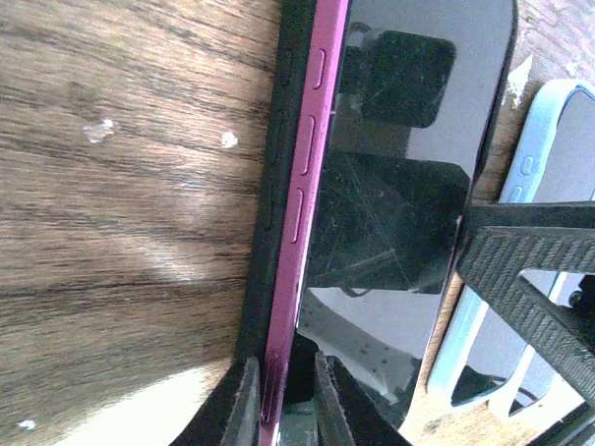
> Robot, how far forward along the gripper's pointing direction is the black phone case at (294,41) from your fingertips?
1.8 cm.
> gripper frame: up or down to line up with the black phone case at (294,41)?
Up.
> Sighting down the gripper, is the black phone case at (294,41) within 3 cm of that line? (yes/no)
No.
